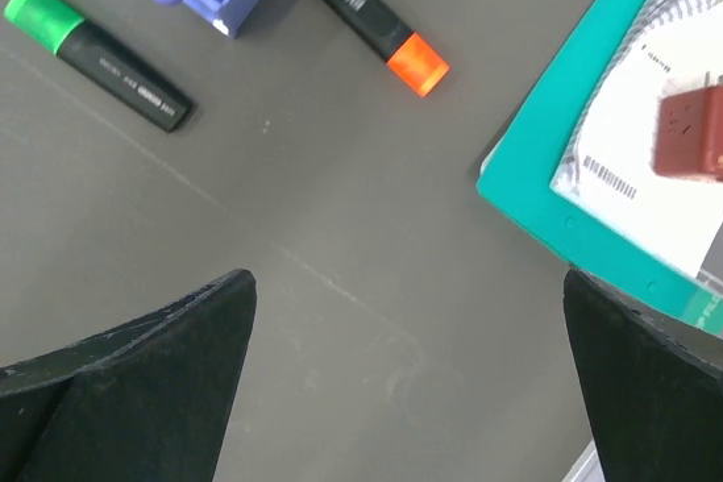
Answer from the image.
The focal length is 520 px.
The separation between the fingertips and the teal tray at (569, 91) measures 10.6 inches.
